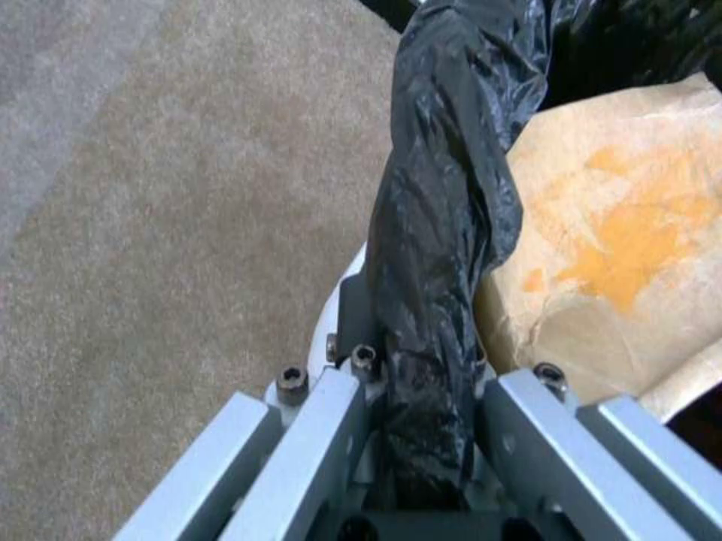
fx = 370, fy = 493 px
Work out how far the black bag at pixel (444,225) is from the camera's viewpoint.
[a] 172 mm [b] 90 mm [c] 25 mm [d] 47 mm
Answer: b
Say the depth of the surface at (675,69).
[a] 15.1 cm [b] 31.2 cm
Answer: a
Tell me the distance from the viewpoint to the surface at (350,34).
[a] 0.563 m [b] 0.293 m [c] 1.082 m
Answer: a
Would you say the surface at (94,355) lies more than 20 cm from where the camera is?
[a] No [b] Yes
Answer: b
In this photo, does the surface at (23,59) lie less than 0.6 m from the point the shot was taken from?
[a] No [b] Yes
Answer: b
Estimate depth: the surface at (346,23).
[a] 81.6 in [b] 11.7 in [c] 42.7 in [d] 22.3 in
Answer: d
